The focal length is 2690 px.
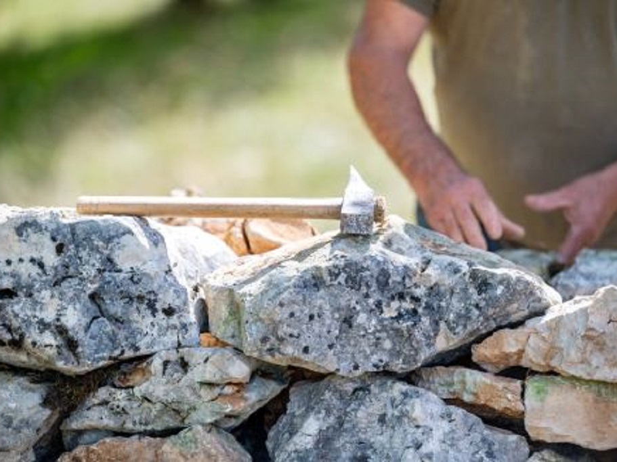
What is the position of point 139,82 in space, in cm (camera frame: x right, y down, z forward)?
(-115, -102, 1839)

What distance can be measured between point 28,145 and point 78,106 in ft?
4.80

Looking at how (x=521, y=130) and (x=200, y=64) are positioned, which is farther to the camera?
(x=200, y=64)

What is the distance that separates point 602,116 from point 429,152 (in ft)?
1.69

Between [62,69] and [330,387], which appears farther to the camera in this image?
[62,69]

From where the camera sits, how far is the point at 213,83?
1814 cm

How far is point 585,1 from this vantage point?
256 inches

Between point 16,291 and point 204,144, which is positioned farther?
point 204,144

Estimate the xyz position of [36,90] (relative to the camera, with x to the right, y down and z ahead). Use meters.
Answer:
(-1.83, -0.95, 18.13)

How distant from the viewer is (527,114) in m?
6.91

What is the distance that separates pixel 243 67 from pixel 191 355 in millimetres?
14499

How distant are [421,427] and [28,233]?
2.39ft

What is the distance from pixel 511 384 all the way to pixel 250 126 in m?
12.2

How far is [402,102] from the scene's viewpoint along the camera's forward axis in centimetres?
679

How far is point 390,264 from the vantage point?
14.5 ft

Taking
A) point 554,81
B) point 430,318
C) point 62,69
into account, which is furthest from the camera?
point 62,69

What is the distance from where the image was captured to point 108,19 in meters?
21.2

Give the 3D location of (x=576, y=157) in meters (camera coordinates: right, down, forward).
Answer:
(0.69, -0.19, 6.89)

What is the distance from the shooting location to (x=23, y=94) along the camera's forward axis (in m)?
18.0

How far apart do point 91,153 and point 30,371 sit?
11.5 metres

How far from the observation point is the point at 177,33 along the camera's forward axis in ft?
66.7

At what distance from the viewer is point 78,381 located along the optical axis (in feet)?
15.0

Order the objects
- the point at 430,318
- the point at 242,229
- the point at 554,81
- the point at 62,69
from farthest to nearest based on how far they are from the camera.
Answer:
the point at 62,69
the point at 554,81
the point at 242,229
the point at 430,318
